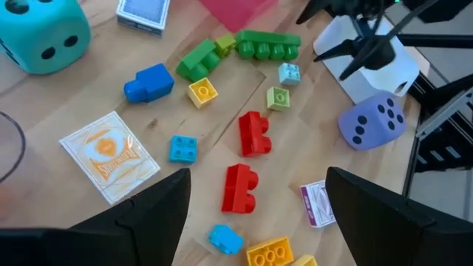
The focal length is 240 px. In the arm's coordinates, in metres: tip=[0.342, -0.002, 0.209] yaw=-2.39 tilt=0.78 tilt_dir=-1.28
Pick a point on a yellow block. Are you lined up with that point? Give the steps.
Yellow block: pixel (202, 92)
Going straight down, the gripper lands at: (175, 203)
Offset right in the image ≈ 0.024 m
Offset up in the image ≈ 0.156 m
Image right, in the arm's axes = (cos(yaw), sin(yaw)) = (cos(-2.39), sin(-2.39)) = (-0.731, -0.683)
Image up, in the arm's axes = (-sin(yaw), cos(yaw)) = (0.683, -0.731)
Move = offset right · image right + offset up · image up = 0.024 · (-0.731, -0.683) + 0.156 · (0.683, -0.731) = (0.089, -0.130) m
Goal = tip + move = (0.342, -0.002) + (0.089, -0.130) = (0.431, -0.132) m
Length of the move = √(0.089² + (-0.130)²) = 0.158 m
Lined up (within 0.02 m)? 0.158 ≥ 0.02, so no
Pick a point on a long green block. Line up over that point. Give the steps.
Long green block: pixel (264, 45)
Going straight down, the gripper lands at: (175, 203)
Offset right in the image ≈ 0.124 m
Offset up in the image ≈ 0.263 m
Image right, in the arm's axes = (cos(yaw), sin(yaw)) = (cos(-2.39), sin(-2.39)) = (-0.731, -0.683)
Image up, in the arm's axes = (-sin(yaw), cos(yaw)) = (0.683, -0.731)
Move = offset right · image right + offset up · image up = 0.124 · (-0.731, -0.683) + 0.263 · (0.683, -0.731) = (0.089, -0.277) m
Goal = tip + move = (0.342, -0.002) + (0.089, -0.277) = (0.431, -0.279) m
Length of the move = √(0.089² + (-0.277)²) = 0.291 m
Lined up before the move (within 0.02 m)? 0.291 ≥ 0.02, so no
